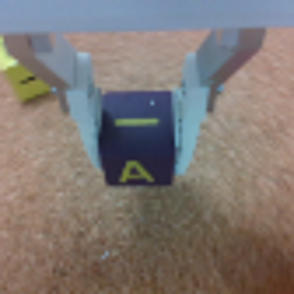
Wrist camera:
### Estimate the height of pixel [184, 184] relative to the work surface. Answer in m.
0.000 m

